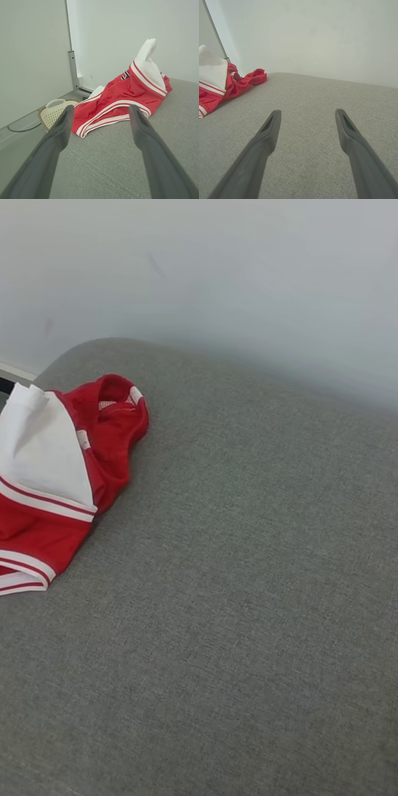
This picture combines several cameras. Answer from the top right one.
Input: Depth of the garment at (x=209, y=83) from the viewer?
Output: 15.7in
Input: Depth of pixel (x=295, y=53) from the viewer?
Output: 29.7in
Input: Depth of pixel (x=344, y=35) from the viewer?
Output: 21.4in
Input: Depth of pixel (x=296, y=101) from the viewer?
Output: 13.5in
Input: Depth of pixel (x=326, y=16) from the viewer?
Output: 22.2in
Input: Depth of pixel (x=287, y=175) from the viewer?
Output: 7.1in
